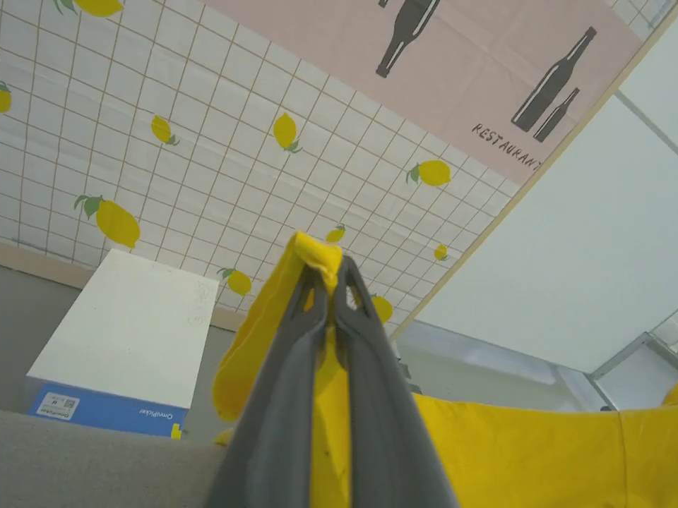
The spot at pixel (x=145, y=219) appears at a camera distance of 605 mm.
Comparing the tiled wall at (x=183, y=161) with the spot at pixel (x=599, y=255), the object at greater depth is the spot at pixel (x=599, y=255).
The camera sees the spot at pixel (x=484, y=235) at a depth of 747 mm.
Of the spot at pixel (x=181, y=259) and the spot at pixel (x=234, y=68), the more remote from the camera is the spot at pixel (x=181, y=259).
